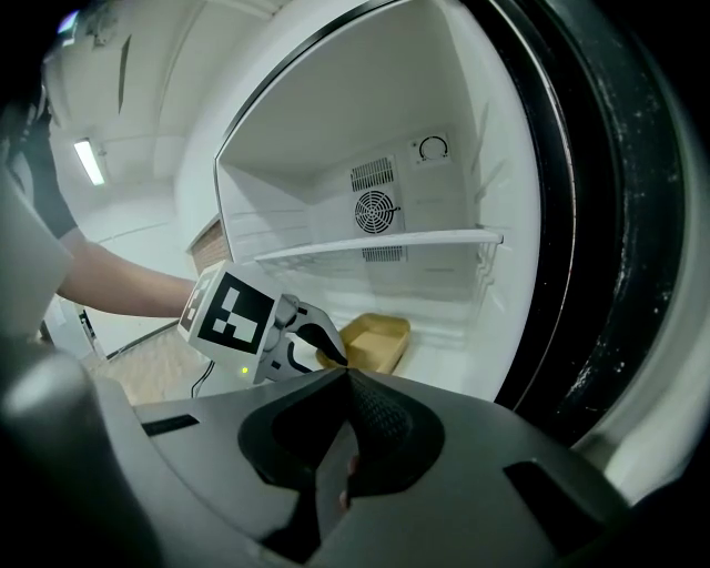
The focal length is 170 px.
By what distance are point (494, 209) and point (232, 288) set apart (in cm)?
22.5

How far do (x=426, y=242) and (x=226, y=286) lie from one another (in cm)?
16.6

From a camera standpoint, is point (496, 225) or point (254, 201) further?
point (254, 201)

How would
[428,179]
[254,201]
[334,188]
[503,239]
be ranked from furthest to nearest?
1. [334,188]
2. [254,201]
3. [428,179]
4. [503,239]

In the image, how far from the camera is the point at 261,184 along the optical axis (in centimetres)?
28.6

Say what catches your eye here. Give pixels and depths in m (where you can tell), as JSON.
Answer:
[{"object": "white wire shelf", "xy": [377, 243]}, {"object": "fan vent", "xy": [376, 210], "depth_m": 0.304}]

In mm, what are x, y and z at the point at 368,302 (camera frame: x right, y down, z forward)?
(33, 44, 397)

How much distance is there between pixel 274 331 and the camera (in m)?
0.16

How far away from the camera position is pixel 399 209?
0.932 ft

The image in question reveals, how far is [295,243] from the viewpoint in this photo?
0.37 metres

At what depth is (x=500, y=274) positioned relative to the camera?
0.10 metres

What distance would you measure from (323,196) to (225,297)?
12.96 inches

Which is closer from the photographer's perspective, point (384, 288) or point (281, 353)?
point (281, 353)

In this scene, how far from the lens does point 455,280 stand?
0.27 meters

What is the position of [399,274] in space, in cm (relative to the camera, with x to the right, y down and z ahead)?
(9.1, -1.9, 33.1)

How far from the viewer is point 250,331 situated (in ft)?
0.41

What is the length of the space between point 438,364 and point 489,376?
160mm

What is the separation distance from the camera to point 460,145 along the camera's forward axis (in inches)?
7.50
